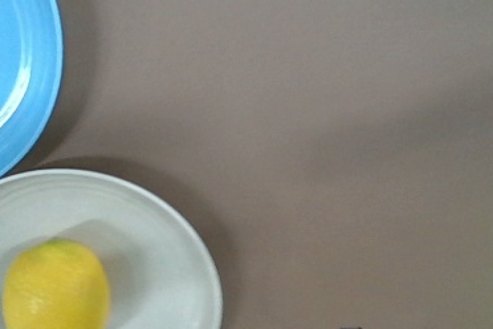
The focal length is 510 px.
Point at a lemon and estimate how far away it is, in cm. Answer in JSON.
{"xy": [56, 295], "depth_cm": 29.7}
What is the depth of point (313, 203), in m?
0.35
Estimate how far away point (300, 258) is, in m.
0.36
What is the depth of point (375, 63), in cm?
31.8
